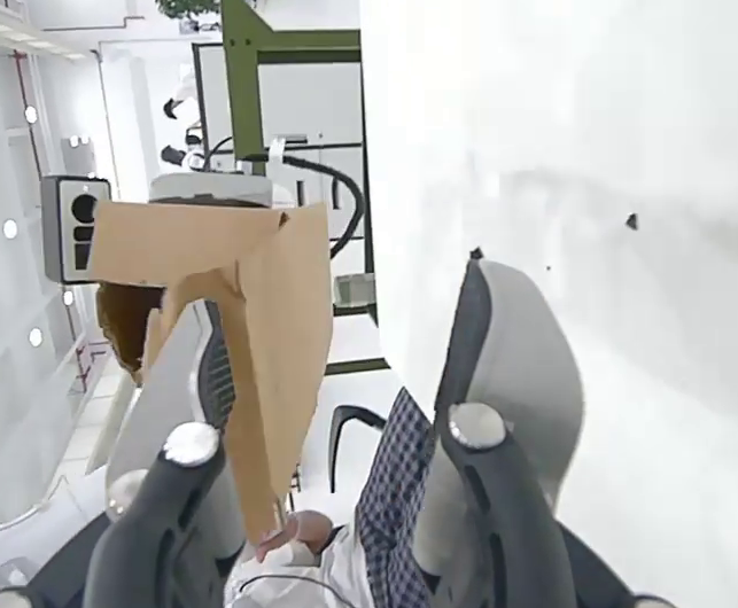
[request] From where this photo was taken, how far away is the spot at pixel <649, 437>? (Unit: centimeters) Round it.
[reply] ~27cm
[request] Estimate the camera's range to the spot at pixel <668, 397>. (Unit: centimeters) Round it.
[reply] ~25cm
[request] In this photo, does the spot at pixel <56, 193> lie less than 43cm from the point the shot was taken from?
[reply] yes
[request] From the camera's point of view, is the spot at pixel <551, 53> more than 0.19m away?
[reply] yes
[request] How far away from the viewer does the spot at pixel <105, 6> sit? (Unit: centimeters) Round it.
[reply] ~583cm
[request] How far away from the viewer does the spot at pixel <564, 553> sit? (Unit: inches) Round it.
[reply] ~3in
